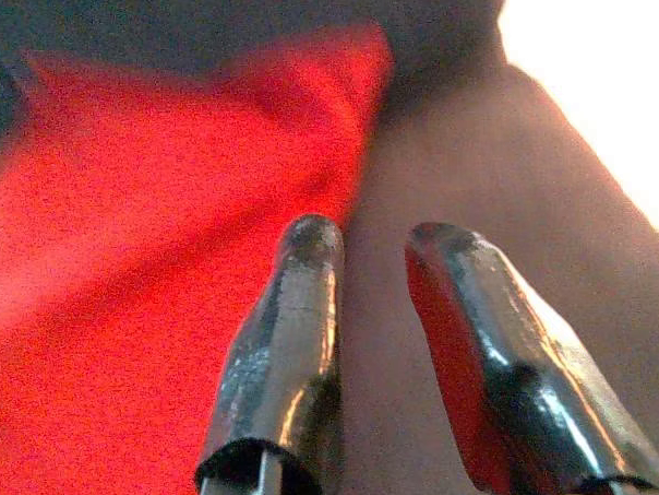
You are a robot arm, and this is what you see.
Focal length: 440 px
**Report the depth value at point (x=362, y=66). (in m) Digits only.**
0.416

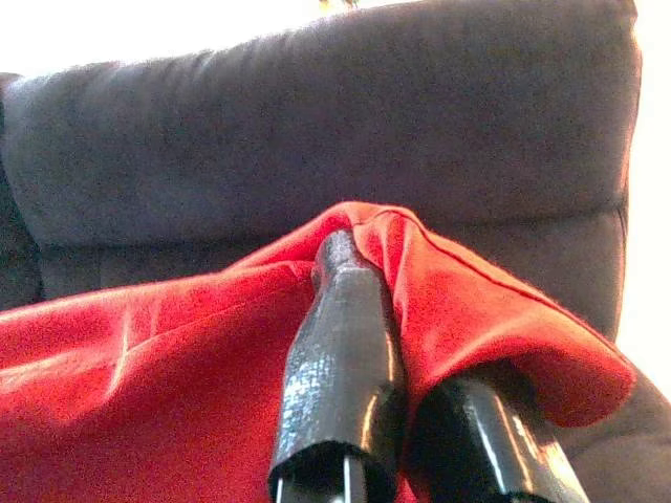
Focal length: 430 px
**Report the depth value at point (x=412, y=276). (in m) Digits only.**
0.066

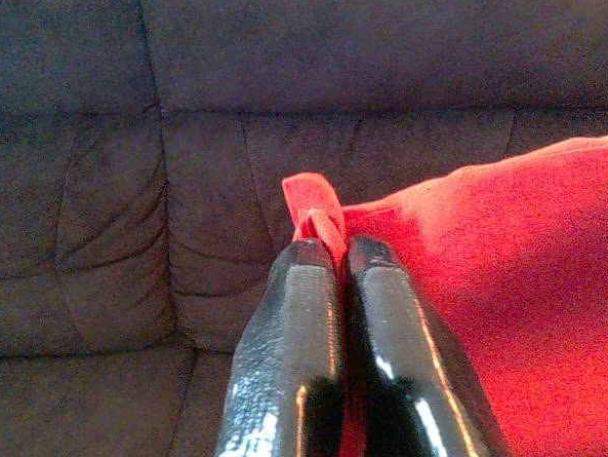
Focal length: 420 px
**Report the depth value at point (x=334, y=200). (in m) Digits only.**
0.100

